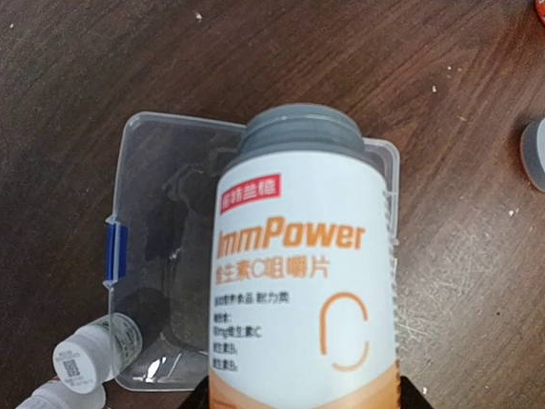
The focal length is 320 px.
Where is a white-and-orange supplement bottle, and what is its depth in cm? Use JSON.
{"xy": [305, 366], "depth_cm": 6.0}
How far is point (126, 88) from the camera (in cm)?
16.0
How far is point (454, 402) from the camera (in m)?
0.169
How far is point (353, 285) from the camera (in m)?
0.067
